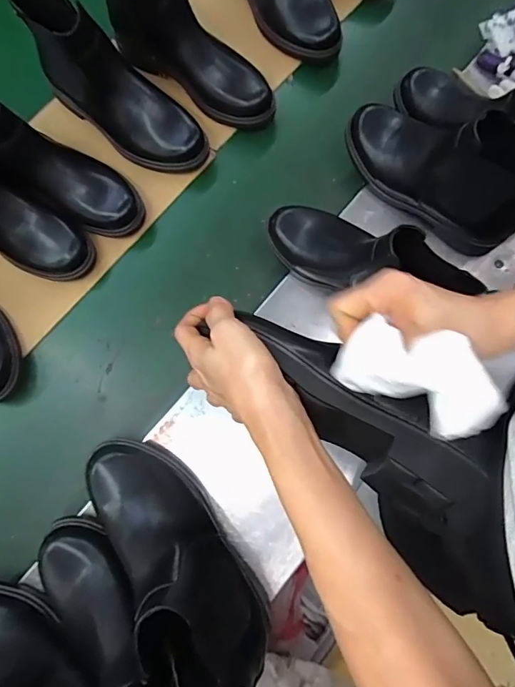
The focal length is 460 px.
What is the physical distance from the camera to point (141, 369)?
2.010 feet

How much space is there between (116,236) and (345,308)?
0.425 metres

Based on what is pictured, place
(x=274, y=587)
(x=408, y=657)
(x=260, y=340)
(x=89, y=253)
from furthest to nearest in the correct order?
(x=89, y=253) > (x=274, y=587) > (x=260, y=340) > (x=408, y=657)

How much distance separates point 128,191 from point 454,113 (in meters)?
0.431

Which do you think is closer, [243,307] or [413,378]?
[413,378]

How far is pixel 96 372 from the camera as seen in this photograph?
0.610m

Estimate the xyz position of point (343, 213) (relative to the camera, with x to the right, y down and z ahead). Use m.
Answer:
(0.115, -0.176, 0.601)

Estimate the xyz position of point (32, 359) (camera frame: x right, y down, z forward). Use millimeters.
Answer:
(-299, 18, 614)

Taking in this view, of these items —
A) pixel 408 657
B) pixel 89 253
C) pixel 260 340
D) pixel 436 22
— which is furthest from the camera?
pixel 436 22

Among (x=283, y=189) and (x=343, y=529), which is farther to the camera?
(x=283, y=189)

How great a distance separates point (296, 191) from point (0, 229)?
0.394 metres

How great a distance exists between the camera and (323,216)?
55.6 cm

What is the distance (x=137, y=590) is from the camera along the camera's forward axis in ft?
1.492

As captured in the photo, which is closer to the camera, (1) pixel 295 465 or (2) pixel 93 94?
(1) pixel 295 465

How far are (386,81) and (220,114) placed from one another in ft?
0.865

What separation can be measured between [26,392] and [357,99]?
631 mm

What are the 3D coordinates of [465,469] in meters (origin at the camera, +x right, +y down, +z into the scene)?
(0.132, 0.079, 0.298)

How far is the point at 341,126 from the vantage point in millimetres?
652

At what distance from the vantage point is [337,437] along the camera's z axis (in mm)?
355

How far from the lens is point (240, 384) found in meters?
0.296

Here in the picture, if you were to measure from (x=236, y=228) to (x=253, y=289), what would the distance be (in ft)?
0.309

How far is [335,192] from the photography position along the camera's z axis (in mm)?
636

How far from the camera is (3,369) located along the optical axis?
0.597 metres
